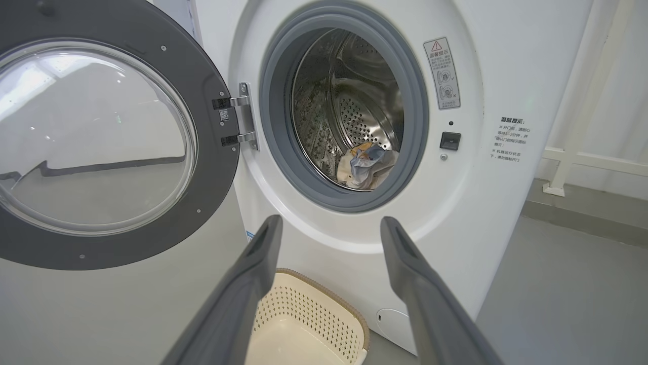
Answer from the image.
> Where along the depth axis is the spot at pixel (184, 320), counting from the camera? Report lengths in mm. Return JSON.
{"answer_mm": 583}
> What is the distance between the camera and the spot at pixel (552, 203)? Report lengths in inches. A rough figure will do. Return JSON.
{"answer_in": 34}
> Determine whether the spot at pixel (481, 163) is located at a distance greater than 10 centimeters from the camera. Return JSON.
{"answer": true}
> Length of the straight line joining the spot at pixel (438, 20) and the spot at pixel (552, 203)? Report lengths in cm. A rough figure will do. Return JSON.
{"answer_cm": 94}
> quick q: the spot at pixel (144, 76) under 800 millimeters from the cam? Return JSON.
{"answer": true}
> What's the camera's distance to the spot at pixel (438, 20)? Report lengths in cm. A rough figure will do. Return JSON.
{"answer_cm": 26}
